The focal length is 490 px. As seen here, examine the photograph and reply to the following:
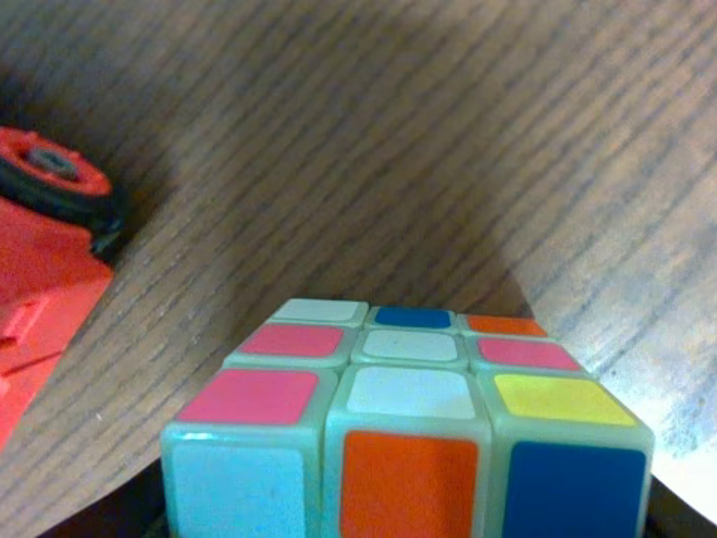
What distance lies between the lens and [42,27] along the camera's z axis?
0.114 meters

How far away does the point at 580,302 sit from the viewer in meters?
0.102

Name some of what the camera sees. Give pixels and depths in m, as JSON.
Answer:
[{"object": "puzzle cube", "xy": [404, 434], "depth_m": 0.057}]

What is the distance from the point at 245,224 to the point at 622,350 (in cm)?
8.8

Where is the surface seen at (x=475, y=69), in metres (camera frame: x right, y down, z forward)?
(0.025, -0.042, 0.100)

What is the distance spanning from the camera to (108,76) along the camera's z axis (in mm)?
113

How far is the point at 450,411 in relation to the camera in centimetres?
5.9

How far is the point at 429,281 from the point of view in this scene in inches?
4.21

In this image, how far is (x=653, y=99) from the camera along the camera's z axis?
3.72 inches

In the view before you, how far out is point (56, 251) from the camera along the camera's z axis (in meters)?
0.087

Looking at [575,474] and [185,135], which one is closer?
[575,474]

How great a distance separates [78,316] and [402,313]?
62 millimetres

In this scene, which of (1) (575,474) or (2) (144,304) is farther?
(2) (144,304)

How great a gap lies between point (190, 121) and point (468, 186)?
0.208ft

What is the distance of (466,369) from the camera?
0.075m

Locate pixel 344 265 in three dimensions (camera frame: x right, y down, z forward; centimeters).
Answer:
(-0.3, -0.1, 11.0)

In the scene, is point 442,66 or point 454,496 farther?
point 442,66

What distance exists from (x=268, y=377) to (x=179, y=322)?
0.179 ft
